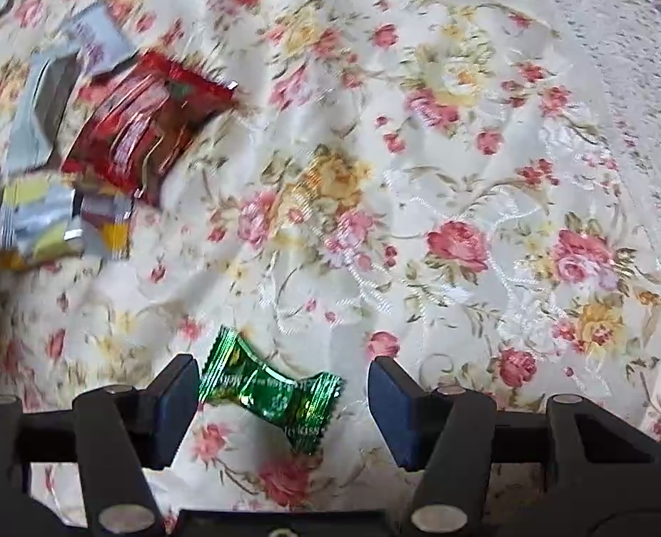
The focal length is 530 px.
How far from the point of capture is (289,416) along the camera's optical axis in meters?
0.21

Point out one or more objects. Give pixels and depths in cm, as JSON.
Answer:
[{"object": "green candy", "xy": [267, 386], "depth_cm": 21.0}, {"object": "red packet", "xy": [149, 118], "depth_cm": 22.2}]

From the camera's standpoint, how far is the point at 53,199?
0.24 meters

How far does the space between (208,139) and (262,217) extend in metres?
0.05

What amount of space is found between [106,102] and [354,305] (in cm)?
15.0

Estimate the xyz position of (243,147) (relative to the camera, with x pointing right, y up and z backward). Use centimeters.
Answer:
(-4.2, 5.8, -25.0)

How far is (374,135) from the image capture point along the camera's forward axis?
0.24 metres

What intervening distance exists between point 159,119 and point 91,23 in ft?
0.36

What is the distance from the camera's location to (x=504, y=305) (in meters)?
0.21

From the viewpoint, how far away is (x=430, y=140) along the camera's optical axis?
23.9 cm

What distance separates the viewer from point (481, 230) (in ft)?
0.74

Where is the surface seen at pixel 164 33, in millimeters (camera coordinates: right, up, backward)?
(-94, 135, -274)

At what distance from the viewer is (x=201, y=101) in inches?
9.25

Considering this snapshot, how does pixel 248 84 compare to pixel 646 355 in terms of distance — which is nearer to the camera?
pixel 646 355

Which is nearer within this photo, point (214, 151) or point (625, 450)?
point (625, 450)

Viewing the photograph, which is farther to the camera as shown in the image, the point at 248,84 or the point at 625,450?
the point at 248,84

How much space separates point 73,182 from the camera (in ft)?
0.81

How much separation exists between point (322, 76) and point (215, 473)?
0.19 m
